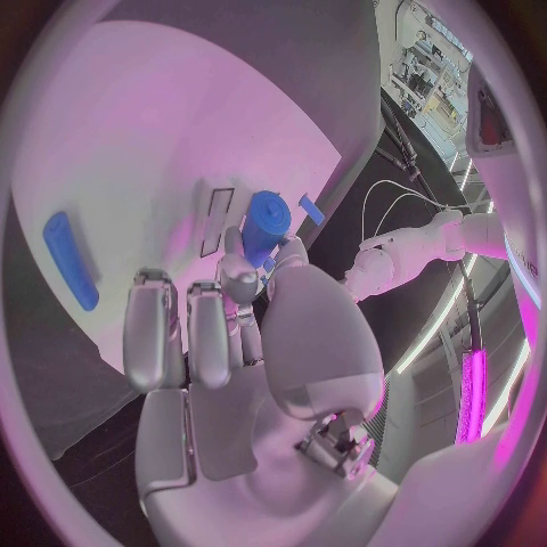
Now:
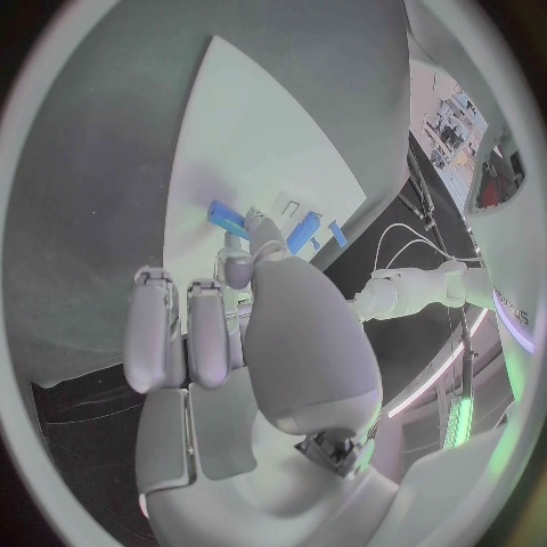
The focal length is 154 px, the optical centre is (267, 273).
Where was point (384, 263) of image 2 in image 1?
[372, 230]
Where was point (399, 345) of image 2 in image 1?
[398, 307]
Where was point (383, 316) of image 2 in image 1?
[380, 290]
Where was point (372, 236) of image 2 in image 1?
[352, 202]
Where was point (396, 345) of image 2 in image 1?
[395, 307]
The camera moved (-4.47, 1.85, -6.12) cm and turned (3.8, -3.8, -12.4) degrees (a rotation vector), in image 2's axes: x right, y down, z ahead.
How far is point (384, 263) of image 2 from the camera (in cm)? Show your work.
Match in image 1: (372, 230)
Lens distortion: too large to triangulate
Depth by eye ≈ 64.1 cm
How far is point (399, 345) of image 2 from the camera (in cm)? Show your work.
Match in image 1: (398, 307)
Lens distortion: too large to triangulate
Depth by eye ≈ 75.9 cm
